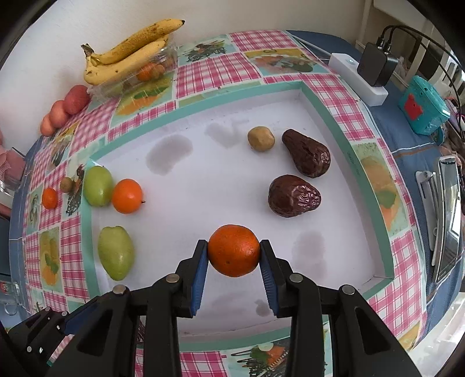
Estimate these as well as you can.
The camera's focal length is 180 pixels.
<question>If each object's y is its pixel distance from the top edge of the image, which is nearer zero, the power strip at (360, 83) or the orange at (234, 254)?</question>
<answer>the power strip</answer>
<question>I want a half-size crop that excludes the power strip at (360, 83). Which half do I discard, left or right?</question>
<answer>right</answer>
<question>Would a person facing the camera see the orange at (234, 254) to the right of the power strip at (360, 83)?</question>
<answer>yes</answer>
